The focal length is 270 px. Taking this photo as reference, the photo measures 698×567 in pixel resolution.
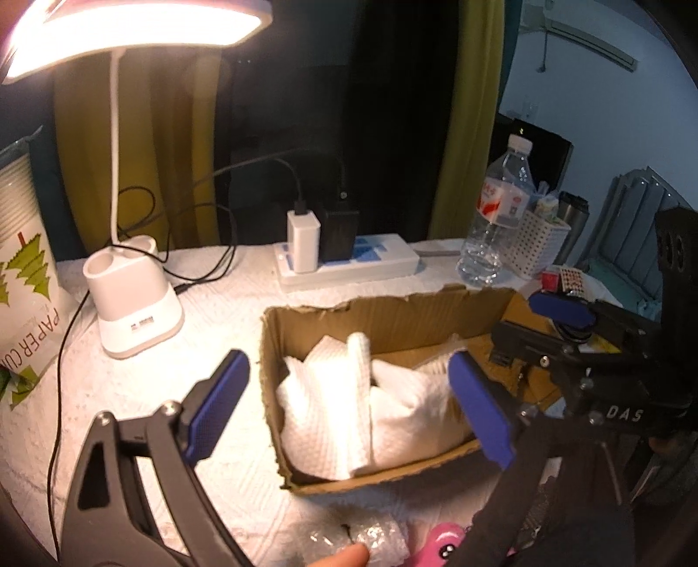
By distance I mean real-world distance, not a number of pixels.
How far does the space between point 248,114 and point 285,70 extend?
0.479 ft

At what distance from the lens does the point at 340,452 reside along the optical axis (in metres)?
0.136

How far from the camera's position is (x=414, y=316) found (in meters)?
0.232

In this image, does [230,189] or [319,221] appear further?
[230,189]

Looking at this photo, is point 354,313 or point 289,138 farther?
point 289,138

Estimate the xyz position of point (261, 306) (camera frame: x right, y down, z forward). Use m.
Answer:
(-0.094, 0.027, 0.282)

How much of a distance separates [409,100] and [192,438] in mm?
971

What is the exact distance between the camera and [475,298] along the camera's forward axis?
9.51 inches

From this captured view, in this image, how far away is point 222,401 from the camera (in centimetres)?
8.3

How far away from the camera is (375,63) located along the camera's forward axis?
60.2cm

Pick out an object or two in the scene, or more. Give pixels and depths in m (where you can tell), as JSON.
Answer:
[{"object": "cardboard box", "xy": [392, 313], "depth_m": 0.223}, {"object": "pink plush", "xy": [445, 541]}, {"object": "bubble-wrap pack", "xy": [384, 536]}]

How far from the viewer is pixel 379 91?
0.668 m

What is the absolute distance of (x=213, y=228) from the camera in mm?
465

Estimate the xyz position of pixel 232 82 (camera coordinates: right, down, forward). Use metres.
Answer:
(-0.259, -0.450, 0.437)

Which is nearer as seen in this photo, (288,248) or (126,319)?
(126,319)

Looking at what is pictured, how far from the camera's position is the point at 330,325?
210 millimetres

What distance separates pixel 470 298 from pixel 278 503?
241mm

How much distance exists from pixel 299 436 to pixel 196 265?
262 millimetres
